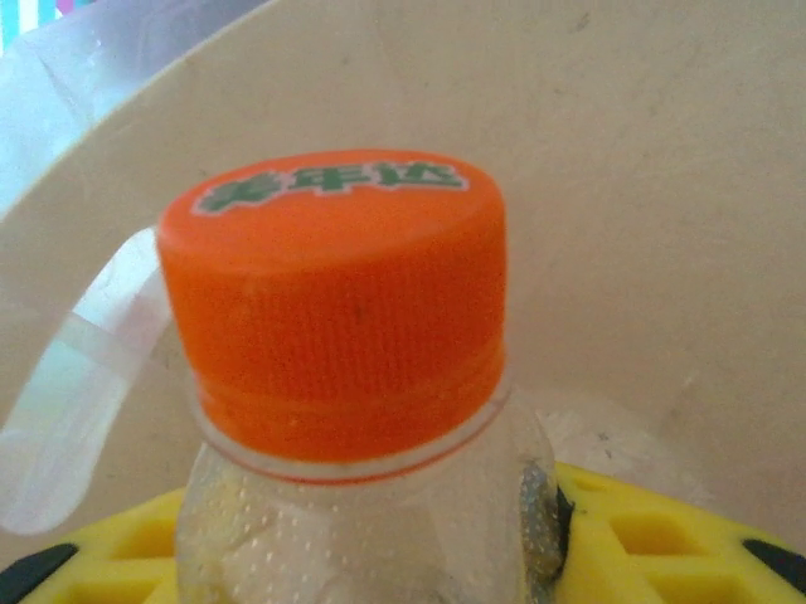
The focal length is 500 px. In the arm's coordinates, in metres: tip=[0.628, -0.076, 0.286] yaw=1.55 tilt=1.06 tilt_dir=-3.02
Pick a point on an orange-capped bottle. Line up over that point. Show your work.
Orange-capped bottle: at (336, 279)
Spot straight below the gripper: (405, 490)
Error right in the picture ~ 0.006 m, after correcting for the viewing angle (in raw pixels, the point is left of the landing spot)
Error up in the picture ~ 0.008 m
Picture right, in the arm's axes = (cos(yaw), sin(yaw)) = (cos(1.55), sin(1.55)) = (0.021, 1.000)
Picture up, in the arm's axes = (-sin(yaw), cos(yaw)) = (-1.000, 0.021)
Move = error right * picture right + error up * picture up = 0.006 * (0.021, 1.000) + 0.008 * (-1.000, 0.021) = (-0.008, 0.006) m
Goal = tip + move = (0.628, -0.076) + (-0.008, 0.006) = (0.620, -0.070) m
Length of the move = sqrt((-0.008)**2 + 0.006**2) = 0.010 m
Lined up before the move (within 0.02 m)? 0.010 < 0.02, so yes
